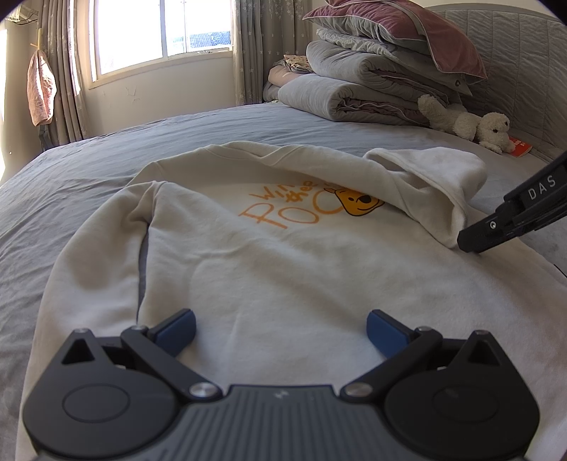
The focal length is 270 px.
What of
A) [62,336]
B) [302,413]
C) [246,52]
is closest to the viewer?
[302,413]

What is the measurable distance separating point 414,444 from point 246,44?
2.522 m

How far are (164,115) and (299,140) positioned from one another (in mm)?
2112

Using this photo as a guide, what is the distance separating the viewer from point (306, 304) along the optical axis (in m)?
0.153

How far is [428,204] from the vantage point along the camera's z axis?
20.8cm

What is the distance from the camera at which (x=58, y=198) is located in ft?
1.167

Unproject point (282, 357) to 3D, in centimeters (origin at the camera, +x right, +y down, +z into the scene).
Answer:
(0.1, 5.3, 12.3)

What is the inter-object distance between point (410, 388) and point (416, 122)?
93.0 centimetres

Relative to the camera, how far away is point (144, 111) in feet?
6.291

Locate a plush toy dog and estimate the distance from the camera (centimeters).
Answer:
(475, 126), 56.4 centimeters

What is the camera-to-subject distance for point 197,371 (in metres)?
0.115

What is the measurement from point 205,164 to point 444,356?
12.00 inches

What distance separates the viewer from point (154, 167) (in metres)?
0.300

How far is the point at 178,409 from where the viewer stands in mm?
52

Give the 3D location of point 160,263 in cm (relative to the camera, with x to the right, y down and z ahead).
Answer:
(-8.7, 1.0, 17.6)

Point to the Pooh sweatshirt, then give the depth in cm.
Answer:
(269,270), 17.8 cm

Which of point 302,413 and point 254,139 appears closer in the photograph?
point 302,413

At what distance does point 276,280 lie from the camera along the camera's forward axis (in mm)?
170

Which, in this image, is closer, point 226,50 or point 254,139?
point 254,139
